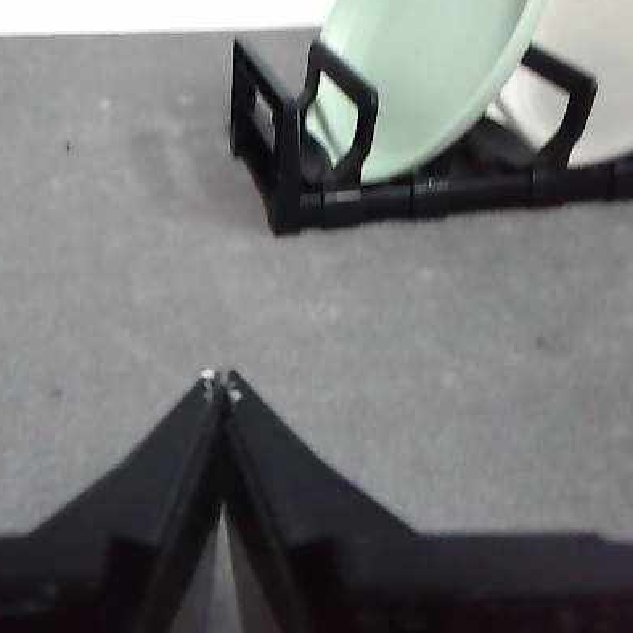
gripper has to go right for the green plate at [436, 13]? yes
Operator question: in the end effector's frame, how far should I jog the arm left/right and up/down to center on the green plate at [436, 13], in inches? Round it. right: 5 inches, up: 2 inches
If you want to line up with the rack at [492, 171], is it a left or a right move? right
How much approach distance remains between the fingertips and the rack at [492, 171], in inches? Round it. 13 inches
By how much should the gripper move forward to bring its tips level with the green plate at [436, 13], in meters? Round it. 0.35 meters
